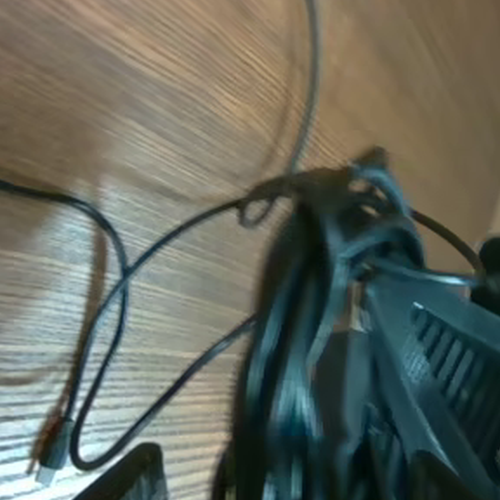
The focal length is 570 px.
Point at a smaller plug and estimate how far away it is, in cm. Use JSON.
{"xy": [54, 457], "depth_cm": 24.1}
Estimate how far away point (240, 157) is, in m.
0.294
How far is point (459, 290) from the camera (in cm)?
16.2
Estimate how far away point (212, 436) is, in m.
0.337
